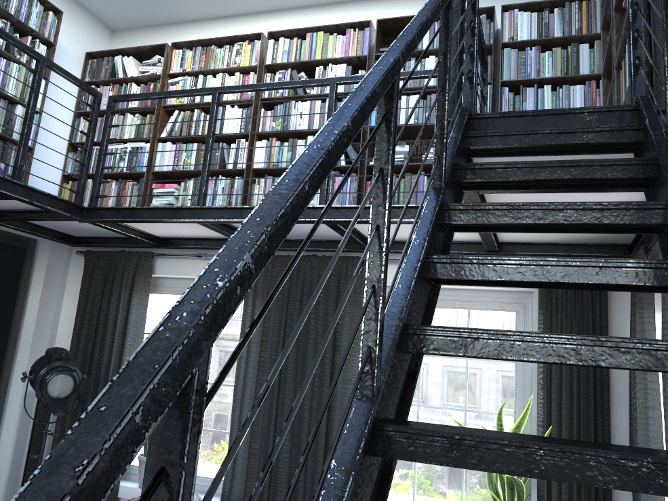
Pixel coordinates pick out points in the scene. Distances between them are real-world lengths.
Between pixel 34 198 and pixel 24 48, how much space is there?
0.91 m

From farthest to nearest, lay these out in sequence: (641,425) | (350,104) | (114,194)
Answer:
(114,194)
(641,425)
(350,104)

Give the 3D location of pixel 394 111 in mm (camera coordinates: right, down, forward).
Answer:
(108, -249, 1065)

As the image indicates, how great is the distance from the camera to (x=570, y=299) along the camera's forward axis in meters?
3.78

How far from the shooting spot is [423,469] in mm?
4091

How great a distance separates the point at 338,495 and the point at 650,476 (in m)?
0.44

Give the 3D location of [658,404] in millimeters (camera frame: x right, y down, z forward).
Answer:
(1621, 769, 3037)

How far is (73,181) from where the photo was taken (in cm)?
522

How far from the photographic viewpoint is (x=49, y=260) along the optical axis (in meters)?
5.02

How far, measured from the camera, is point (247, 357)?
14.5ft

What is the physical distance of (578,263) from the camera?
1276 mm

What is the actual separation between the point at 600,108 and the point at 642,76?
20cm

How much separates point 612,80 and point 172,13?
3.95 metres

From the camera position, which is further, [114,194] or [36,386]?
[114,194]

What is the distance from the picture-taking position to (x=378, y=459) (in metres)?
1.04

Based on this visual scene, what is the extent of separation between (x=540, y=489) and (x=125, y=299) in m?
3.29

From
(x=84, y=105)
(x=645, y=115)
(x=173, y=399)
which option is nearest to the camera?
(x=173, y=399)

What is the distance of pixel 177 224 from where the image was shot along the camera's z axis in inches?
170

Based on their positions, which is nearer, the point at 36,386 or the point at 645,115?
the point at 645,115

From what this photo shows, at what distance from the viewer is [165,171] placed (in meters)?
4.75

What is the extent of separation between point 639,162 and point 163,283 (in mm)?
4126

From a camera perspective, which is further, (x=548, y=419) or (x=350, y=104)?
(x=548, y=419)

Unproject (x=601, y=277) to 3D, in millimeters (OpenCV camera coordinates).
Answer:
(563, 57, 1265)
